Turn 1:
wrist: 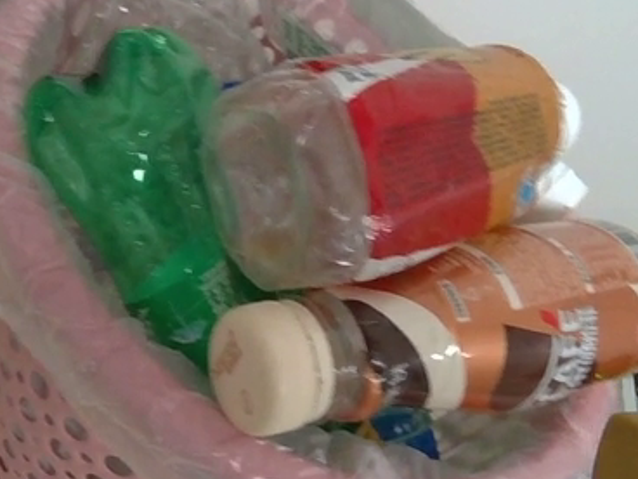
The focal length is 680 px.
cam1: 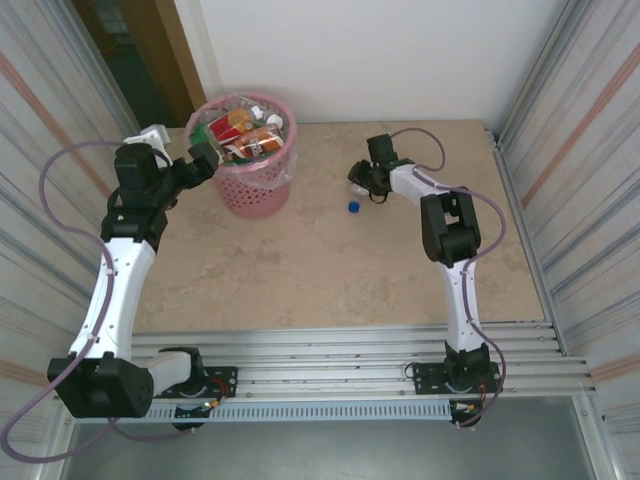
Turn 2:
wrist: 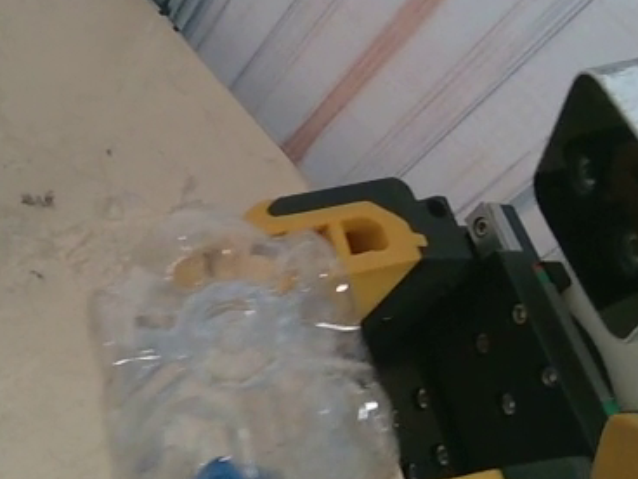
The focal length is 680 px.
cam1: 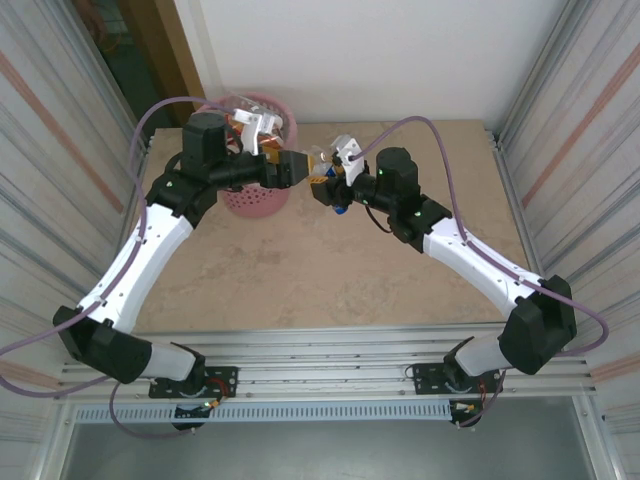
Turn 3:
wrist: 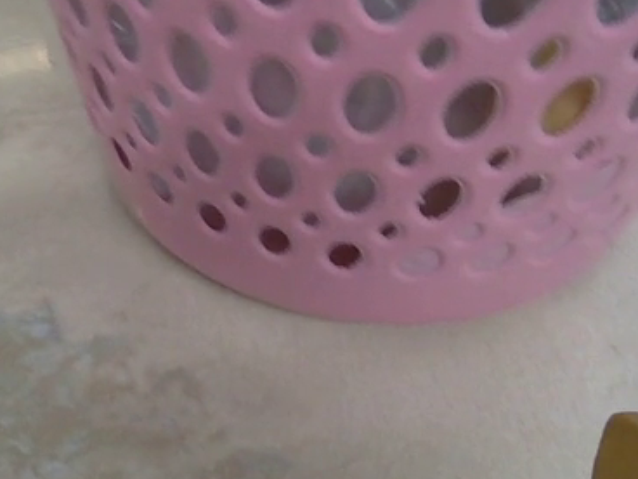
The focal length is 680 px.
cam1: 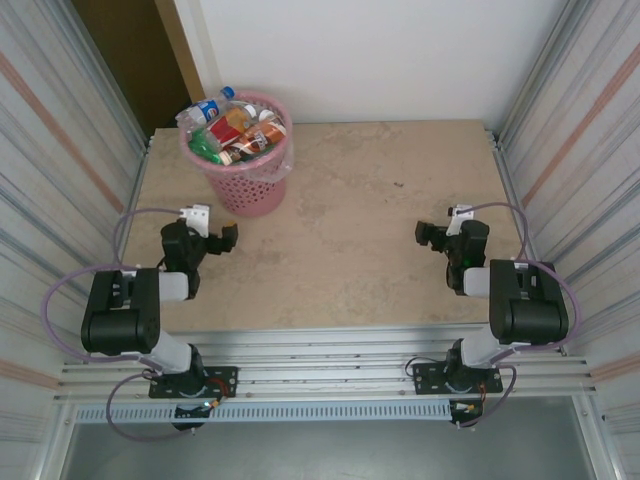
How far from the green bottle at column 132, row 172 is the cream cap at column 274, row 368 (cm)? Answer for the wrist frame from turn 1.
About 6.7 cm.
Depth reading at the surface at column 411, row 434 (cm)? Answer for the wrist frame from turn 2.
About 19.8 cm.
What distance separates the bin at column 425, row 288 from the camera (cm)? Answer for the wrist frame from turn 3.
About 18.0 cm.
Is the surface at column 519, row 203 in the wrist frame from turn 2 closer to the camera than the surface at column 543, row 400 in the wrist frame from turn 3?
No.
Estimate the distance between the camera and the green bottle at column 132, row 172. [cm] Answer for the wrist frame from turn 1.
About 18.1 cm.
